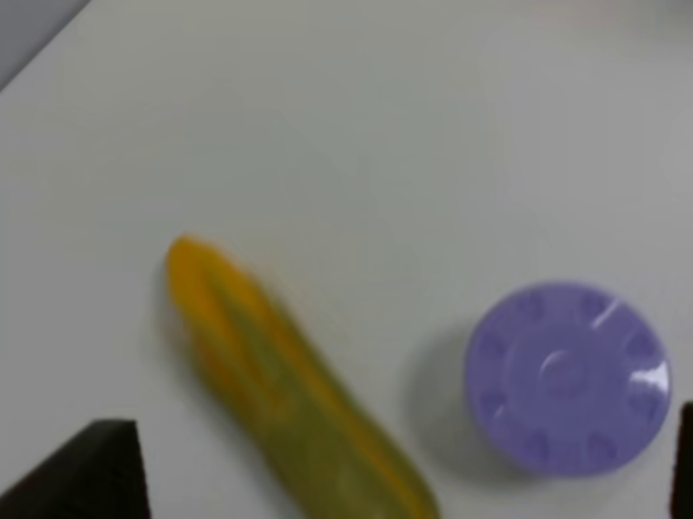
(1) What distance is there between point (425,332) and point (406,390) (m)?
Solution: 0.027 m
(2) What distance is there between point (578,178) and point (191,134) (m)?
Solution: 0.192 m
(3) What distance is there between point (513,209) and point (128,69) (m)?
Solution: 0.217 m
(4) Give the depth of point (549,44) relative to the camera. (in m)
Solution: 0.394 m
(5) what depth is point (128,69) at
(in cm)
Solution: 44.0 cm
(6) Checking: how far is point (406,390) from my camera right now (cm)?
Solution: 36.1 cm
